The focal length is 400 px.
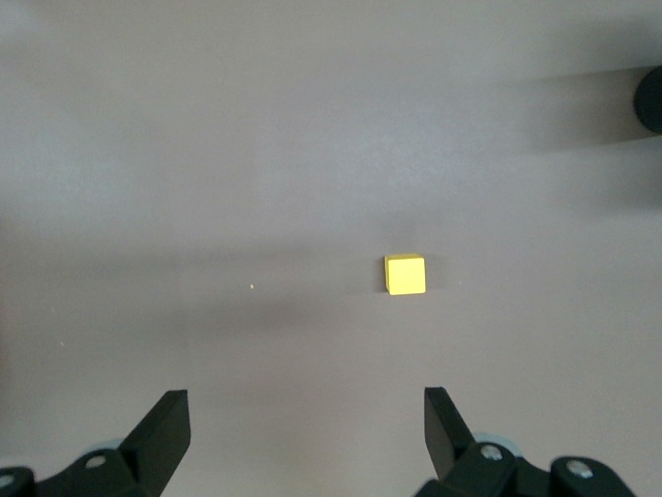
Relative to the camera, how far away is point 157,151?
1.884 ft

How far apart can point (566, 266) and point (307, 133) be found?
16.69 inches

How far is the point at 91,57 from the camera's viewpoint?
21.95 inches

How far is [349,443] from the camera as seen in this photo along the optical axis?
2.071 feet

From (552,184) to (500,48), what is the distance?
0.669 ft

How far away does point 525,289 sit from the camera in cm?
59.1

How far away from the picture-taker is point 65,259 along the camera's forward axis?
0.599 metres

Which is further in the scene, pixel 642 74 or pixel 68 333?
pixel 68 333

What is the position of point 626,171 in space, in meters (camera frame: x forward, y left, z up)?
(0.563, -0.416, 0.112)

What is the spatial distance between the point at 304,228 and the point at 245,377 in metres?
0.250

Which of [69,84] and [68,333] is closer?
[69,84]

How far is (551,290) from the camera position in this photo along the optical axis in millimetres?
590

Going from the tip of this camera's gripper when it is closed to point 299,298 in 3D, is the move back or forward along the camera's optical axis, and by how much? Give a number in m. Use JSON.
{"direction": "forward", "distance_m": 0.436}

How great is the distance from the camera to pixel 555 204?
57.2 centimetres

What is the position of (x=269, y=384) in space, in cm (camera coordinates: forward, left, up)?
(62.0, 10.0, -20.9)

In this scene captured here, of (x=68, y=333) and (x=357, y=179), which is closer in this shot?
(x=357, y=179)

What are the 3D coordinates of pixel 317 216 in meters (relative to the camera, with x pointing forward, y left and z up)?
(0.583, 0.024, 0.048)

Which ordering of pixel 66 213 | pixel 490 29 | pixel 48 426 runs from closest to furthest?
pixel 490 29 < pixel 66 213 < pixel 48 426

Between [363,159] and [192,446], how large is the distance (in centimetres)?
52.2

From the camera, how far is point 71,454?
0.644 m

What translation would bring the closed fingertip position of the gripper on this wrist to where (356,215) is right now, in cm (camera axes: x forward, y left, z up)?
(41.8, -4.4, 10.9)

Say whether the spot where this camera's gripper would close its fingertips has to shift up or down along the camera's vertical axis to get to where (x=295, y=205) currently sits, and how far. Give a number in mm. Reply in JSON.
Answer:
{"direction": "up", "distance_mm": 124}

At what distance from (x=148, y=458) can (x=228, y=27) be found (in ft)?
1.886

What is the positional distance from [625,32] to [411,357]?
0.540 metres

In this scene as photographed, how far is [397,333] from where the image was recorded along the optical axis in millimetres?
605

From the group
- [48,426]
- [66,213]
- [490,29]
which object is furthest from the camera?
[48,426]

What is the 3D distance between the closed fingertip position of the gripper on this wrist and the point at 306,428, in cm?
51.6
